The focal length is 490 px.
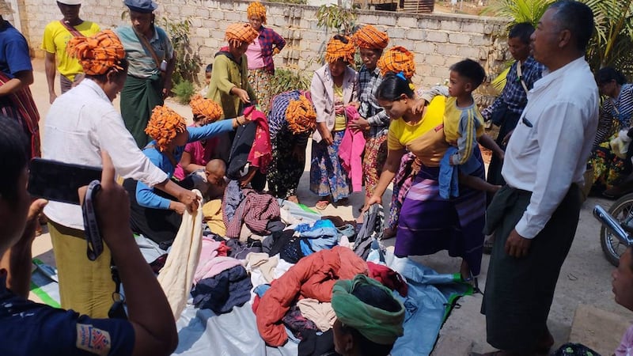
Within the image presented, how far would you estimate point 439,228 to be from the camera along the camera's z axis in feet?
12.6

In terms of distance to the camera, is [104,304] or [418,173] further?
[418,173]

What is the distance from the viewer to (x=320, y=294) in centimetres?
333

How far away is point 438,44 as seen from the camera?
7859mm

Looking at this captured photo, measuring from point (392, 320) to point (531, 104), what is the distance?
1.22 meters

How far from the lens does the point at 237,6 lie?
9.77 meters

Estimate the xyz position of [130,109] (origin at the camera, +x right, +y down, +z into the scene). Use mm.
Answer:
(-1897, -700, 5059)

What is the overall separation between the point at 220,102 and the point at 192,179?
91 centimetres

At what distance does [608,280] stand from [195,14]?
8934 millimetres

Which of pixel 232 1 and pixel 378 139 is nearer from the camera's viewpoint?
pixel 378 139

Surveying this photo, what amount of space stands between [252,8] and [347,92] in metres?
1.90

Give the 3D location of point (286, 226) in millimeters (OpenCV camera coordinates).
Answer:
(-284, 466, 4734)

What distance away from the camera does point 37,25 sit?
1341 cm

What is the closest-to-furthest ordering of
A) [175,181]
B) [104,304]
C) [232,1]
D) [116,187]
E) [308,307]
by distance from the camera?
[116,187], [104,304], [308,307], [175,181], [232,1]

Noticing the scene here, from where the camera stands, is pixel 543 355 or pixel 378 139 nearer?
pixel 543 355

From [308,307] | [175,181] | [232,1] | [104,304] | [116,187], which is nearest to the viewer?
[116,187]

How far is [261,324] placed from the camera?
325 cm

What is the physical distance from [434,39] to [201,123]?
15.5ft

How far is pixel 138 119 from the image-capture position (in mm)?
5090

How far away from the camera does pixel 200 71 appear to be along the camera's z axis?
10594mm

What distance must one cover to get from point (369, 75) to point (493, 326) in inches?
119

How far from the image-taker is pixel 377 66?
16.4ft

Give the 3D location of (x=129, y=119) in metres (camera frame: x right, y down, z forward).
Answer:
(-1.93, -0.60, 5.09)
